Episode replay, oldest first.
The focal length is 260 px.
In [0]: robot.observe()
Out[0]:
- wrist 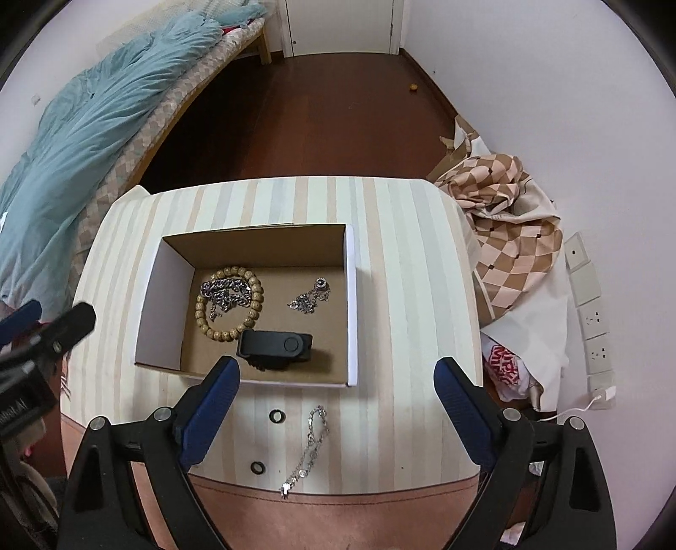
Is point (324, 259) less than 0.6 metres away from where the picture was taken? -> yes
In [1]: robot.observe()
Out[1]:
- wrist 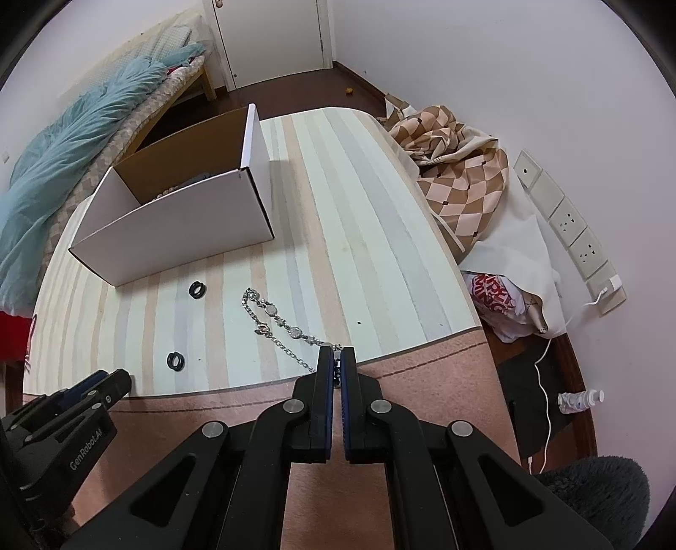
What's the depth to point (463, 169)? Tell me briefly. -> Estimated at 0.550 metres.
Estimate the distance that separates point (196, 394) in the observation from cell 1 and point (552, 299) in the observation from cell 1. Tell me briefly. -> roughly 0.594 metres
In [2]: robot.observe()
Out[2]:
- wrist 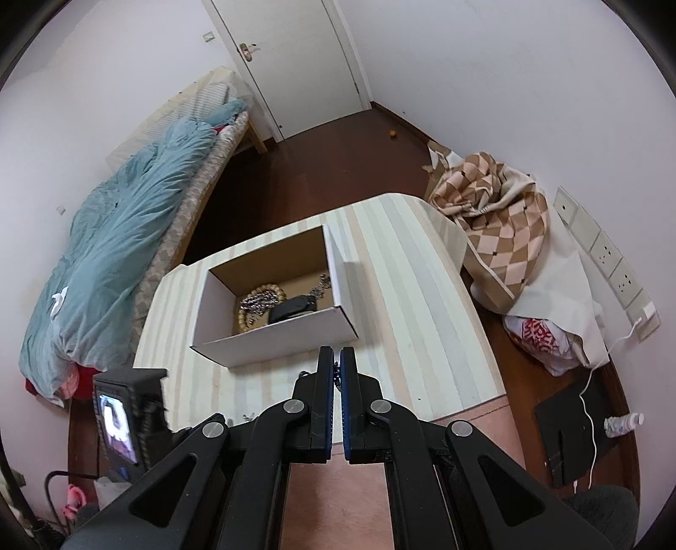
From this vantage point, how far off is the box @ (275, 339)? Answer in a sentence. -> It's about 0.258 metres away.
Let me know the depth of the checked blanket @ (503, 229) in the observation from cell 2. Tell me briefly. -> Roughly 0.578 metres.
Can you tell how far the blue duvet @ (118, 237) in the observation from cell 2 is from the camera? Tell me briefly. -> About 0.493 metres from the camera.
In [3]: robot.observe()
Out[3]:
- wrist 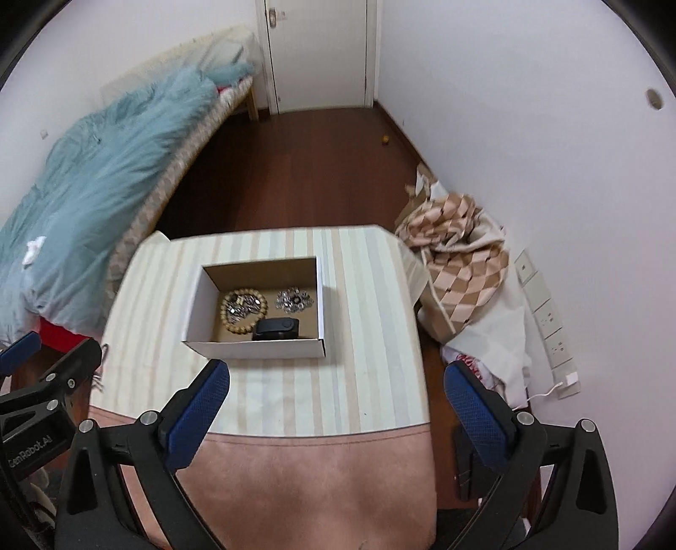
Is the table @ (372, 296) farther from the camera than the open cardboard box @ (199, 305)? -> yes
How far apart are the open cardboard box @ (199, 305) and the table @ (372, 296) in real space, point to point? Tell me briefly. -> About 0.257 metres, straight-line.
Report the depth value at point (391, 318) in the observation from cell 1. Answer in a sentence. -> That's 0.162 metres.
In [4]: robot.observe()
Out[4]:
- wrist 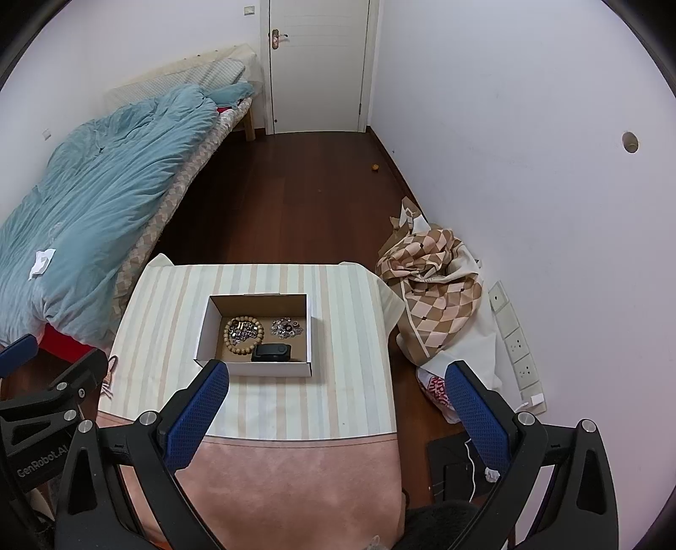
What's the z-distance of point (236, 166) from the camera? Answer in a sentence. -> I'd say 1.687 metres.
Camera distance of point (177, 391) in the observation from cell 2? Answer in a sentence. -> The camera is 0.314 metres from point (177, 391) in the observation from cell 2.
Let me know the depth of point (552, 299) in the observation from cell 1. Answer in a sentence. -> I'd say 0.397 metres.
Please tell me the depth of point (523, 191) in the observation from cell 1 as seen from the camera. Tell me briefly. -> Maybe 0.516 metres.
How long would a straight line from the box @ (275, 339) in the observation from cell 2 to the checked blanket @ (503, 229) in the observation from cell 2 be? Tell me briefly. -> Somewhere around 0.636 metres.
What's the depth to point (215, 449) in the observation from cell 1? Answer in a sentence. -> That's 0.057 metres.
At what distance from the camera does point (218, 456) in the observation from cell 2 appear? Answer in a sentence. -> Point (218, 456) in the observation from cell 2 sits about 0.055 metres away.
